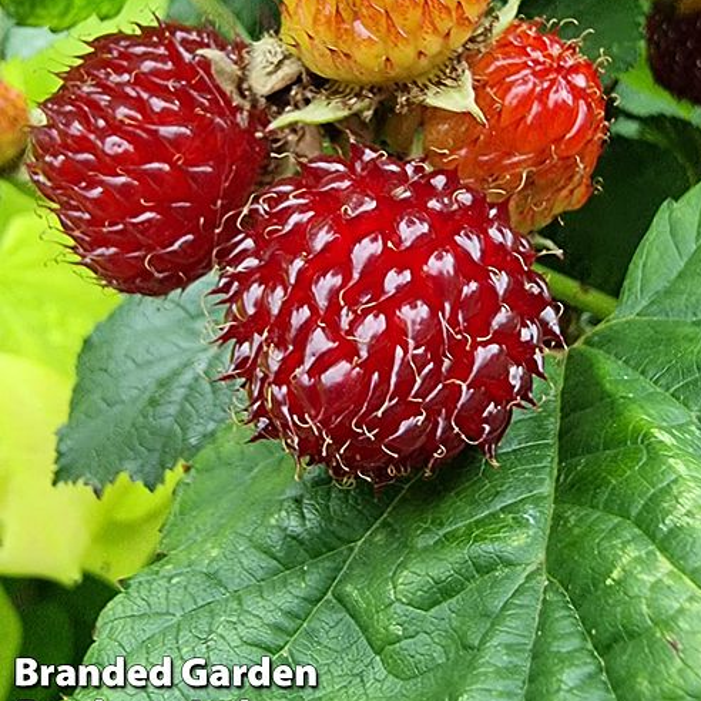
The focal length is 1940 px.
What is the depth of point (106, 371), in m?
0.18
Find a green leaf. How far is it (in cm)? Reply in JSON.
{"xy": [146, 391], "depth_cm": 17.4}
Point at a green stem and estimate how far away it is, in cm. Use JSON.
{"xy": [577, 294], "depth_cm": 15.7}
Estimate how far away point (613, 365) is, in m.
0.14
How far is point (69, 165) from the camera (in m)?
0.13
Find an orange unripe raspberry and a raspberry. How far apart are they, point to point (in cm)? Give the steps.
Orange unripe raspberry: at (526, 126), depth ~ 13.1 cm
Raspberry: at (383, 315), depth ~ 11.9 cm
Gap in the image plane ~ 1.6 cm
Depth gap = 13.1 - 11.9 = 1.2 cm
Straight-line distance = sqrt(gap in the image plane**2 + depth gap**2) = sqrt(1.6**2 + 1.2**2) = 2.0 cm
